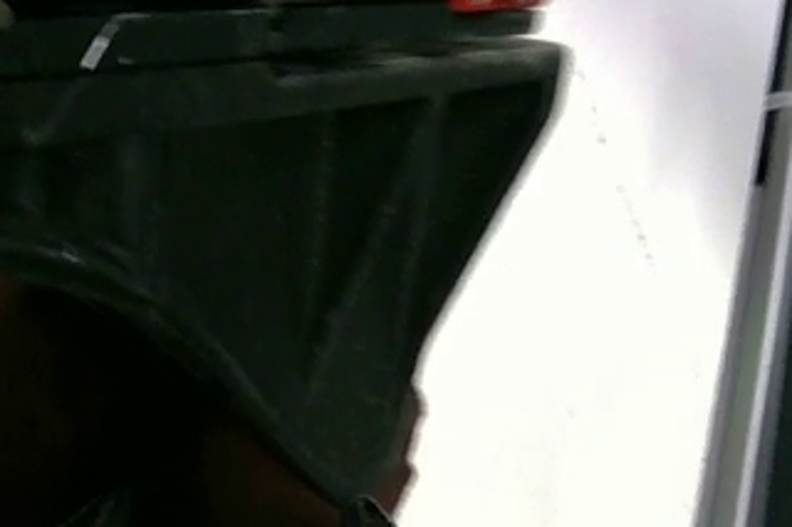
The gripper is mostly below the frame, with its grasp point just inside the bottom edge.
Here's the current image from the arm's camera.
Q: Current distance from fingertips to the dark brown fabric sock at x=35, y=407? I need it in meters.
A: The dark brown fabric sock at x=35, y=407 is 0.034 m away.
